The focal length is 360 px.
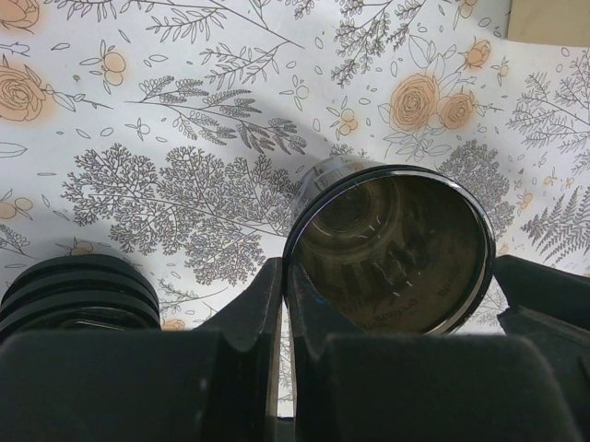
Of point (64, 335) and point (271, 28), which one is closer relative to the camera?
point (64, 335)

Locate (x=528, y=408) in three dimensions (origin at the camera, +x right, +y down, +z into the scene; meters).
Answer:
(0.019, 0.015, 0.029)

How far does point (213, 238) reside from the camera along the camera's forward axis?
25.7 centimetres

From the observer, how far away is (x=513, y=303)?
21.9 centimetres

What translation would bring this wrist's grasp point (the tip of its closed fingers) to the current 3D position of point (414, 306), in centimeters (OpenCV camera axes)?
(6.1, 2.1, 2.1)

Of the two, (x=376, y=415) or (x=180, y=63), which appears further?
(x=180, y=63)

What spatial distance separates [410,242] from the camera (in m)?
0.183

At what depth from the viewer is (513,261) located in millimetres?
210

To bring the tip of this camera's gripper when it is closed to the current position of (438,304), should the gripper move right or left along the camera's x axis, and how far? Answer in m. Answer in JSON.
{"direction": "right", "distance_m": 0.070}

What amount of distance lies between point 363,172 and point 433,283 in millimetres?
72

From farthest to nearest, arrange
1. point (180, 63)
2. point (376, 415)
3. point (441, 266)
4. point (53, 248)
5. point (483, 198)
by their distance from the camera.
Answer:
point (483, 198)
point (53, 248)
point (180, 63)
point (441, 266)
point (376, 415)

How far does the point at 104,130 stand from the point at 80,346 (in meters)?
0.199

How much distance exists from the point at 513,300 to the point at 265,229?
0.550ft

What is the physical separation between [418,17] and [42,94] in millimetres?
221

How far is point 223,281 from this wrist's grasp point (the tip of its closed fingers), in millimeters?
141

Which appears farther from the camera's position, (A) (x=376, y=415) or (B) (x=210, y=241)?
(B) (x=210, y=241)

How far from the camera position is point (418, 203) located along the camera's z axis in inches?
6.95

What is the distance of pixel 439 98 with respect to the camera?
25.9 cm

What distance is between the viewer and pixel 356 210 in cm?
20.8

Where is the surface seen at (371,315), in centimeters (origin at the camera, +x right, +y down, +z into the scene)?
(4.0, 4.4, 17.3)

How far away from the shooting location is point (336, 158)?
0.813 feet

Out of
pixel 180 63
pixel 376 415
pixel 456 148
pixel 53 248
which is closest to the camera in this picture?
pixel 376 415

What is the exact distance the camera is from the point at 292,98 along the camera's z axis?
0.225 metres

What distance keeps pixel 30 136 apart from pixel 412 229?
20.6 centimetres

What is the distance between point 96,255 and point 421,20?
0.830 ft

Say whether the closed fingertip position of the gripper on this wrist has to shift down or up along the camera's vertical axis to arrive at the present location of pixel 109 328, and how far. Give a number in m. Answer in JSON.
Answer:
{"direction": "down", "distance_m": 0.038}

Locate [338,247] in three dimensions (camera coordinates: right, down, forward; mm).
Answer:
(29, 13, 204)
